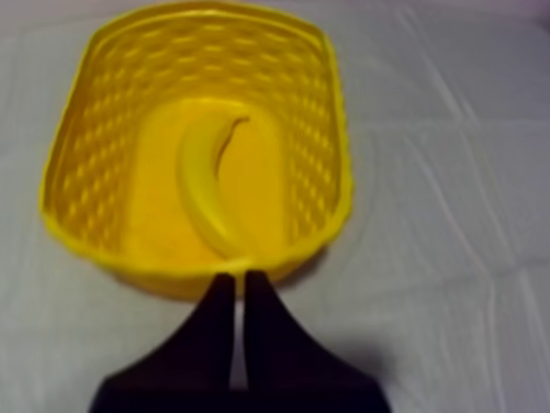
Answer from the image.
In the real scene, the yellow basket at (83, 143) and the banana at (209, 187) are separated by 0.10 m, point to point.
Of the yellow basket at (83, 143) and the point at (135, 104), the shallower in depth is the yellow basket at (83, 143).
The banana at (209, 187) is at a depth of 0.33 m.
The z-distance from the camera to the point at (426, 111) is 0.42 m.
Relative to the camera, the point at (94, 73) is deeper than the point at (324, 368) by 0.21 m.
The depth of the point at (478, 242) is 0.35 m.
